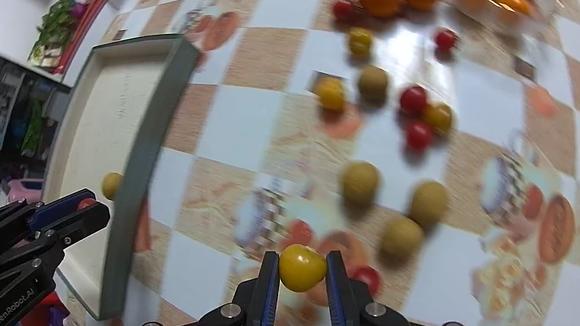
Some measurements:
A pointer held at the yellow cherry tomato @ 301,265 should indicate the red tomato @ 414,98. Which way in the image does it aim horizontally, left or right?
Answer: right
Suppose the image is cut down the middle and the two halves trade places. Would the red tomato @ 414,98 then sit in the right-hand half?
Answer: no
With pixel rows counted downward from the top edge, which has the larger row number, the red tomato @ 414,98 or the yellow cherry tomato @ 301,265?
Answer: the yellow cherry tomato
